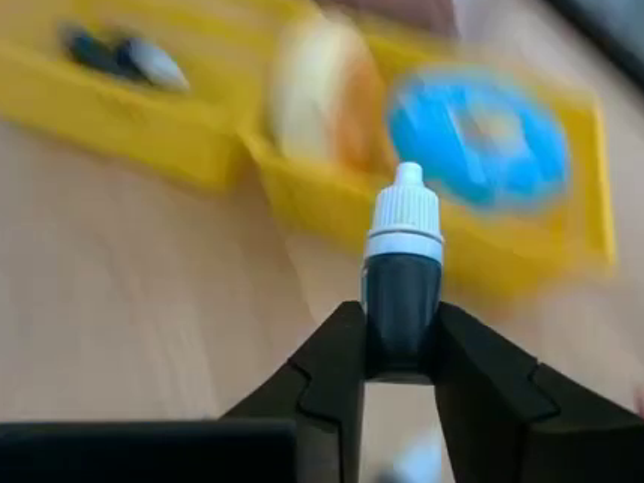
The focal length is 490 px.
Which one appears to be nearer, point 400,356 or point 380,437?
point 400,356

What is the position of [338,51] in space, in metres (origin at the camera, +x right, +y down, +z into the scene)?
(0.007, -0.076, 0.194)

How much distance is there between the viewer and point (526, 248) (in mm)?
181

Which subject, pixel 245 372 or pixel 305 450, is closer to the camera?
pixel 305 450

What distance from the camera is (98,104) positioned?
21.2cm

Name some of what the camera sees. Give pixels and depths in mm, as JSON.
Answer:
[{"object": "small dropper bottle", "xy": [401, 272], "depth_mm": 98}]

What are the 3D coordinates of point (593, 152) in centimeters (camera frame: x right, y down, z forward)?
(12.6, -4.1, 21.8)

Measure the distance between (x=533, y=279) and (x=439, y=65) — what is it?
0.401 ft

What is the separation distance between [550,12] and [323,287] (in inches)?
14.16

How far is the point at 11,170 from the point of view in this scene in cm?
23.7

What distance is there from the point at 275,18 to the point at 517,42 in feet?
0.712

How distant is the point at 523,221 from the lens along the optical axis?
0.630 ft

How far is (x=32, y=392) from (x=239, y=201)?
0.383 ft

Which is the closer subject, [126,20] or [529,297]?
[529,297]

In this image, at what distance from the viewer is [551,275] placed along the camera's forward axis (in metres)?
0.190

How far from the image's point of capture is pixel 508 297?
0.222 m

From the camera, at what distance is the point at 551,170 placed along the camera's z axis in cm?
19.7

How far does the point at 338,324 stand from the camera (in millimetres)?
92
